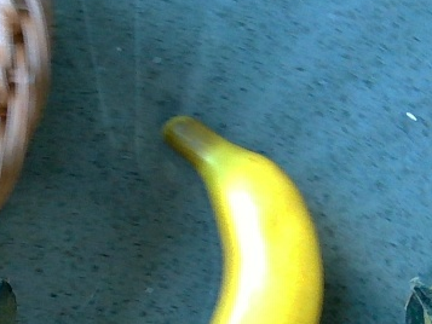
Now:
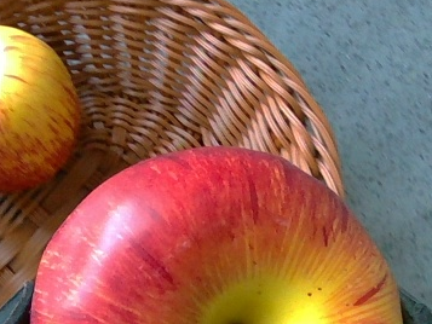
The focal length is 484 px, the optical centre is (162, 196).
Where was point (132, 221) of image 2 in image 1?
moved
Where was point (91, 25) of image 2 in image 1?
out of view
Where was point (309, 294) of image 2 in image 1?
out of view
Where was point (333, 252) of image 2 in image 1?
moved
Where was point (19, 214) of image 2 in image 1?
out of view
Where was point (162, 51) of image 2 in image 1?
out of view
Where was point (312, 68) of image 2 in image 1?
out of view
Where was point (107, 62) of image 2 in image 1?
out of view
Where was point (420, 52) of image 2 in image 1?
out of view
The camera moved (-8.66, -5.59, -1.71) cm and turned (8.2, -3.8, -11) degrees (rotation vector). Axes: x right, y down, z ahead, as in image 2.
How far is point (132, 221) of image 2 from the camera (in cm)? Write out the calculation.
In image 1: it moved, so can't triangulate
Depth ≈ 7.4 cm
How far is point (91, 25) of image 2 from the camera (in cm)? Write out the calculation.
In image 1: out of view, so can't triangulate
Depth ≈ 25.0 cm
